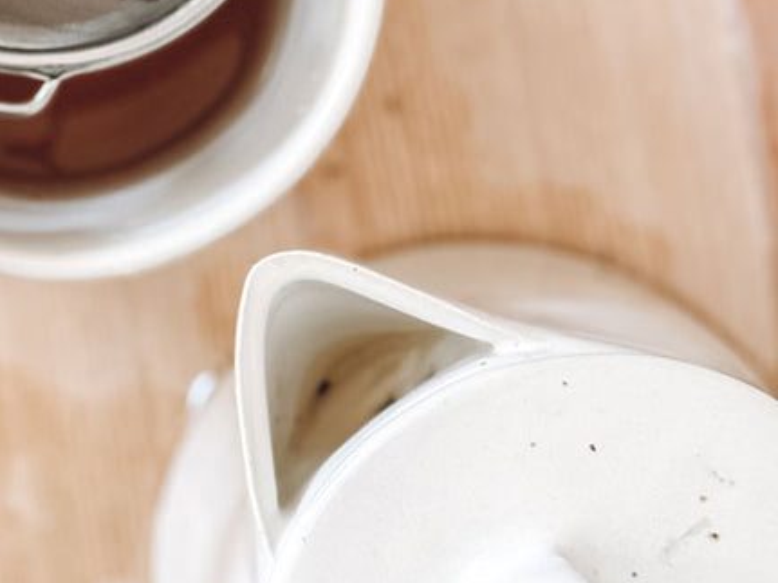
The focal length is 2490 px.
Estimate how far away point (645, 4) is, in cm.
40.4
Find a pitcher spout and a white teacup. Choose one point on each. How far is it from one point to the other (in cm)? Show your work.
Pitcher spout: pixel (334, 363), depth ≈ 35.0 cm
White teacup: pixel (305, 8), depth ≈ 37.5 cm
Offset in the image plane ≈ 5.1 cm
Depth offset = 37.5 − 35.0 = 2.5 cm
Total distance = √(offset in the image plane² + depth offset²) = √(5.1² + 2.5²) = 5.7 cm
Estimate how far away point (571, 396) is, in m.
0.30
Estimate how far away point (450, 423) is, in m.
0.30
